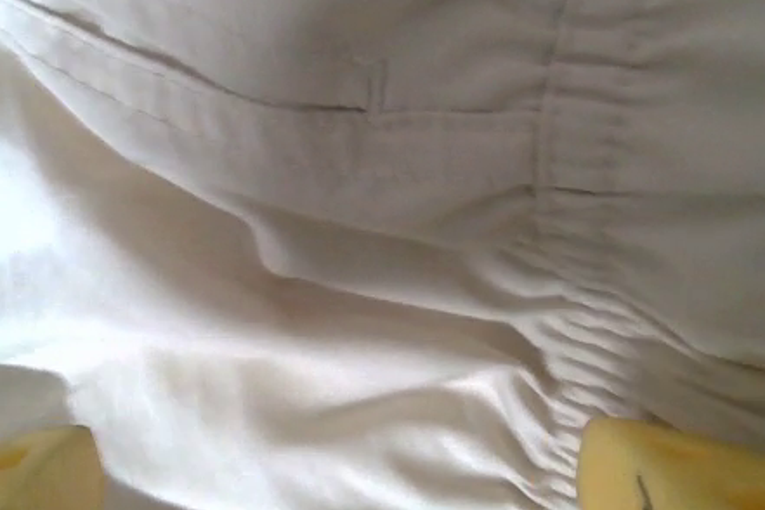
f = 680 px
In this wrist-cam shot, is the gathered waistband at 587,304 on the left or the right side of the fingers? Answer in a sentence.
=> Pretty sure it's right.
How far does the hand need to go straight ahead to be even with the gathered waistband at 587,304? Tell me briefly.
=> The gathered waistband at 587,304: 0.9 in.
